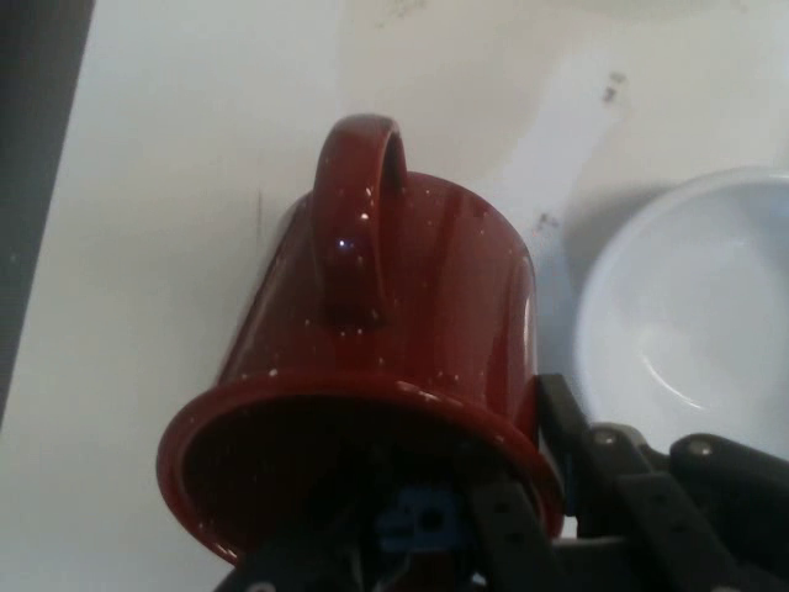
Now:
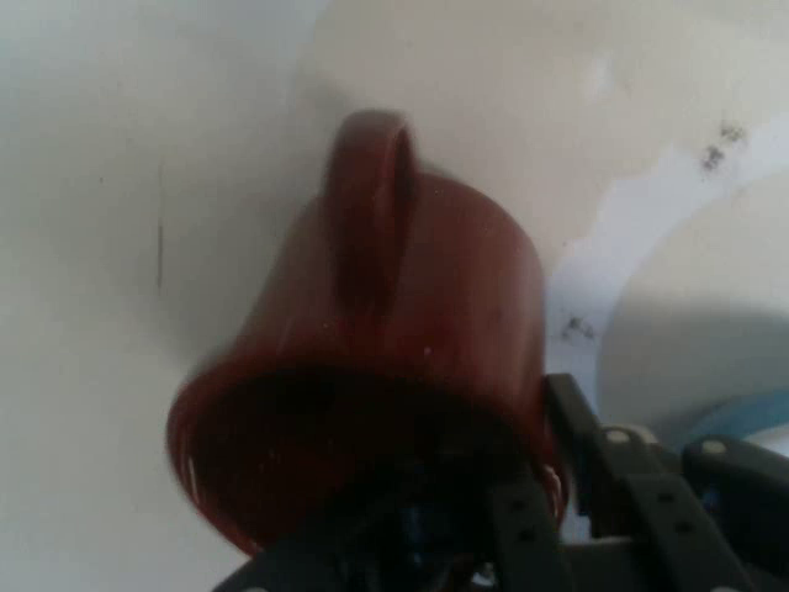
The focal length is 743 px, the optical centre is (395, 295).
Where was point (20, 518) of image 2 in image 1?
[144, 449]
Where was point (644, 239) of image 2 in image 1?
[578, 153]
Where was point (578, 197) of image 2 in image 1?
[533, 132]
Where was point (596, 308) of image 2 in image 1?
[556, 205]
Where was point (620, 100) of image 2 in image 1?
[549, 67]
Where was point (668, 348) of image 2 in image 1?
[607, 225]
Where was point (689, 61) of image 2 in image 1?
[585, 39]
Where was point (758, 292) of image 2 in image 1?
[657, 177]
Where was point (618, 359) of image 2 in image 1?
[576, 239]
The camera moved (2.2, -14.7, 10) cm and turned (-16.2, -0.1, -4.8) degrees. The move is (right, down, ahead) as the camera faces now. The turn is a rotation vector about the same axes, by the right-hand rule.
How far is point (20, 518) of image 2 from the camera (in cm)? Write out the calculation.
Same point in image 1: (144, 449)
Lens distortion: small
With the camera's turn undone = (144, 449) rotated by (16.2, 0.1, 4.8) degrees = (146, 216)
Shift in y = 216 - 518 = -302 px
Pixels from centre = 216 - 295 = -79 px
Depth = (focal length * move down - pixels from centre * move ahead) / shift = (743 * (-14.7) - (-79) * 10) / (-302) = (-10922.1 - (-790)) / (-302) = -10132.1 / (-302) = 33.6 cm
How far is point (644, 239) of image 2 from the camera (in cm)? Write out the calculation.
Same point in image 1: (578, 153)
Lens distortion: small
With the camera's turn undone = (578, 153) rotated by (16.2, 0.1, 4.8) degrees = (619, -65)
Shift in y = -65 - 239 = -304 px
Pixels from centre = -65 - 295 = -360 px
Depth = (focal length * move down - pixels from centre * move ahead) / shift = (743 * (-14.7) - (-360) * 10) / (-304) = (-10922.1 - (-3600)) / (-304) = -7322.1 / (-304) = 24.1 cm
